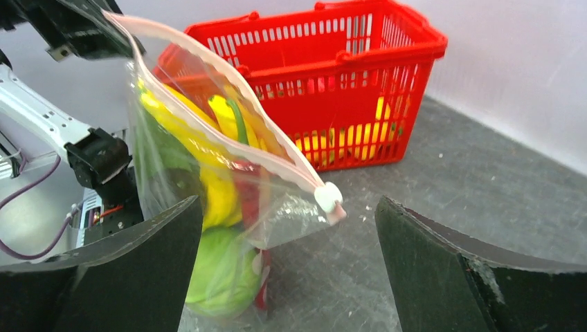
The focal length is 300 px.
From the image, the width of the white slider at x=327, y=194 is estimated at 0.015 m.
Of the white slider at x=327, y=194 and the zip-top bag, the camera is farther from the zip-top bag.
